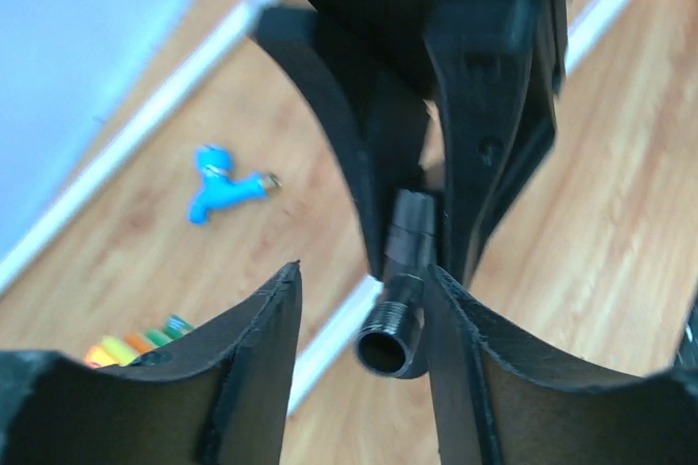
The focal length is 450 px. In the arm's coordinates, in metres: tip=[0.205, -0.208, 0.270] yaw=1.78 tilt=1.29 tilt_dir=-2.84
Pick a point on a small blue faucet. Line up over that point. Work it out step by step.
Small blue faucet: pixel (222, 193)
Where the gripper would land: (452, 352)
Error right in the picture: about -0.236 m
Error up in the picture: about 0.170 m
Picture right, in the arm's axes = (cos(yaw), sin(yaw)) = (cos(1.78), sin(1.78)) = (-0.208, 0.978)
Picture up, in the arm's axes = (-sin(yaw), cos(yaw)) = (-0.978, -0.208)
Move = error right * picture right + error up * picture up = -0.236 * (-0.208, 0.978) + 0.170 * (-0.978, -0.208) = (-0.117, -0.266) m
Target = tip + move = (0.205, -0.208) + (-0.117, -0.266) = (0.088, -0.474) m
Distance to move = sqrt((-0.117)^2 + (-0.266)^2) = 0.291 m
Lined up before moving (within 0.02 m)? 0.291 >= 0.02, so no
